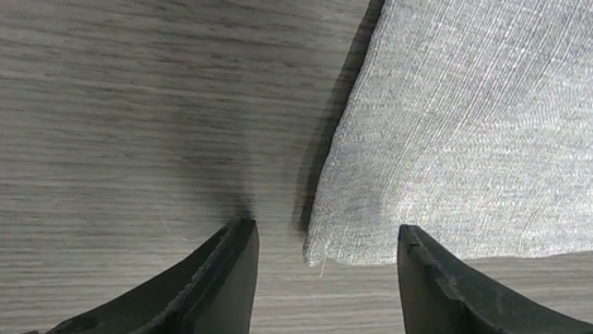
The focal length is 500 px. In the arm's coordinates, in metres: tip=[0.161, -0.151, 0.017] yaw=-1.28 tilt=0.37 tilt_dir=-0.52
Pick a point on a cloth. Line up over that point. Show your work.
Cloth: at (544, 105)
Where the gripper would land: (317, 215)
Gap right in the picture ≈ 0.073 m
Gap up in the picture ≈ 0.029 m
Picture right, in the arm's axes = (cos(yaw), sin(yaw)) = (cos(-1.28), sin(-1.28)) = (0.287, -0.958)
Picture up, in the arm's axes = (-sin(yaw), cos(yaw)) = (0.958, 0.287)
Move = gap right × picture right + gap up × picture up = 0.073 × (0.287, -0.958) + 0.029 × (0.958, 0.287) = (0.049, -0.062) m
Goal = tip + move = (0.161, -0.151) + (0.049, -0.062) = (0.210, -0.213) m
Distance to move = √(0.049² + (-0.062)²) = 0.079 m
Lined up already (within 0.02 m)? 0.079 ≥ 0.02, so no
